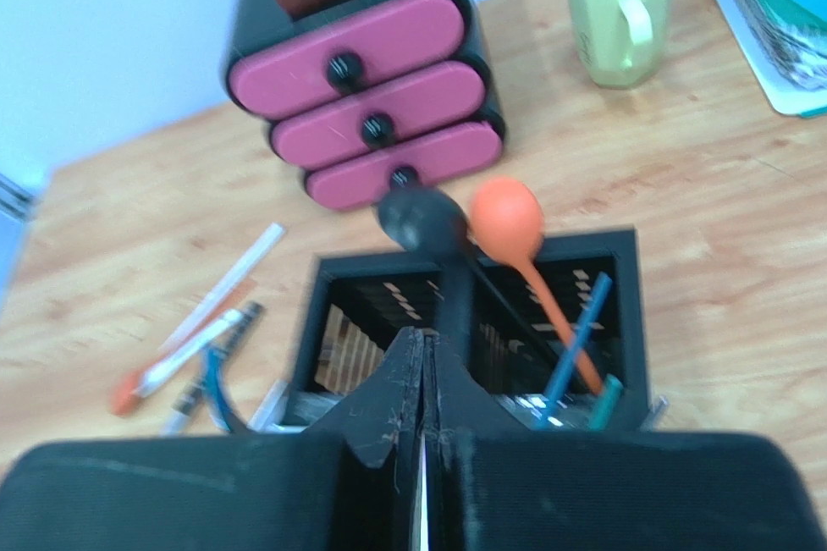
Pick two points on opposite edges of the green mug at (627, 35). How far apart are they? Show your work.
Actual span: about 7.2 cm
Edge pixels: (576, 35), (665, 35)
Span in pixels = 665 - 576 = 89 px
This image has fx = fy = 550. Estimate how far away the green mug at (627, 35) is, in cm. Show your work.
Distance = focal length * actual span / span in pixels = 550 * 7.2 / 89 = 44.5 cm
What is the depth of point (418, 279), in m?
0.320
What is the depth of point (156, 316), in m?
0.553
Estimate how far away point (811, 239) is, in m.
0.376
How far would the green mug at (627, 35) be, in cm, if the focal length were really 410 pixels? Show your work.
Distance = focal length * actual span / span in pixels = 410 * 7.2 / 89 = 33.2 cm
